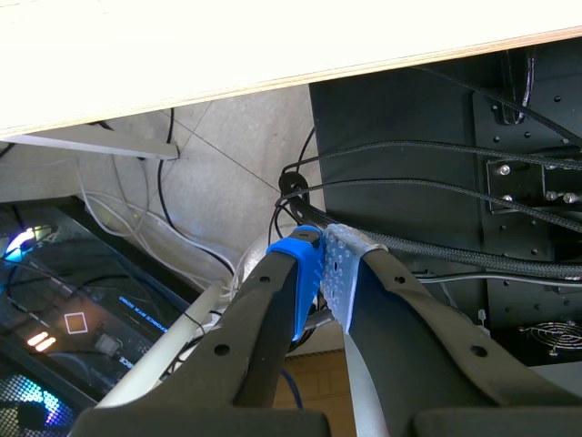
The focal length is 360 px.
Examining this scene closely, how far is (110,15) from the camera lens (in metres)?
0.148

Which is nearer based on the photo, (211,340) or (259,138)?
(211,340)

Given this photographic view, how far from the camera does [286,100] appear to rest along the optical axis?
2.816 feet

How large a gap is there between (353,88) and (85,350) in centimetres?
71.1

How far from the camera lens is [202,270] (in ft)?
3.086

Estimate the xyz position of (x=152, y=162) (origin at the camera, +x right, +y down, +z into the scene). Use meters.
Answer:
(-0.358, -0.160, 0.903)

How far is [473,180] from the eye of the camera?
37.6 cm

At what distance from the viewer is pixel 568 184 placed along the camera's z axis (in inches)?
13.25

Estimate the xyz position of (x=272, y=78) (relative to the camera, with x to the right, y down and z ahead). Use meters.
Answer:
(-0.009, -0.061, 0.149)

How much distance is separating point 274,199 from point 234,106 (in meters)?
0.248

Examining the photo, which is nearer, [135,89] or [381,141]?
[135,89]

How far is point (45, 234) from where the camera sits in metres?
0.829

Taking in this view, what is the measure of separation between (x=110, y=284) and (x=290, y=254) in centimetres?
87.6

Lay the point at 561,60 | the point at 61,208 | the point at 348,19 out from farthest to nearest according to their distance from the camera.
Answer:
1. the point at 61,208
2. the point at 561,60
3. the point at 348,19

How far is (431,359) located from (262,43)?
0.436ft

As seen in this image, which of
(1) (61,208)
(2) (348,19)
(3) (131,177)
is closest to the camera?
(2) (348,19)

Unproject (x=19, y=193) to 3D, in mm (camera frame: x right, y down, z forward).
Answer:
(-728, -86, 938)

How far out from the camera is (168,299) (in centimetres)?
86.6

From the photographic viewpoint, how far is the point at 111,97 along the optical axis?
0.501 ft

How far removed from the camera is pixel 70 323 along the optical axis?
2.322 feet

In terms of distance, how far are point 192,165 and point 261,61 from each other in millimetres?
793

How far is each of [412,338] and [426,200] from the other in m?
0.333

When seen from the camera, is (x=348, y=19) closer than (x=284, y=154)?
Yes
